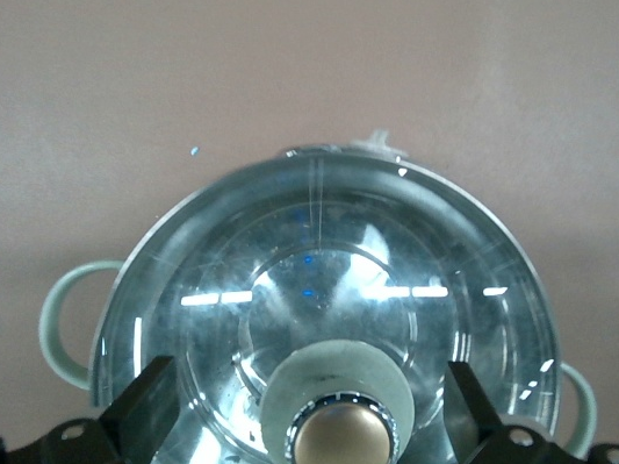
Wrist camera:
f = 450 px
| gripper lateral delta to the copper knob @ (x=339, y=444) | right by 0.4 in |
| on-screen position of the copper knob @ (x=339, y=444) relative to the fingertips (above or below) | below |
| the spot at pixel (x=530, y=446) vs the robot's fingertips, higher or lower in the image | lower |
